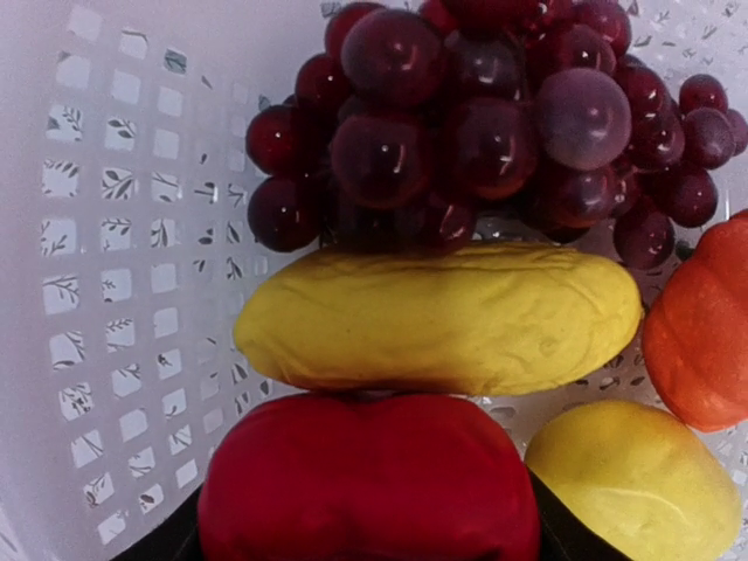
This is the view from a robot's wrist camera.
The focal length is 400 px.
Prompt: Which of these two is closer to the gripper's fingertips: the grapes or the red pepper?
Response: The red pepper

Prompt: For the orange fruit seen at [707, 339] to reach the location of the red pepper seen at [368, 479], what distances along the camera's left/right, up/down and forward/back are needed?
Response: Left 9.3 cm / down 1.7 cm / back 1.9 cm

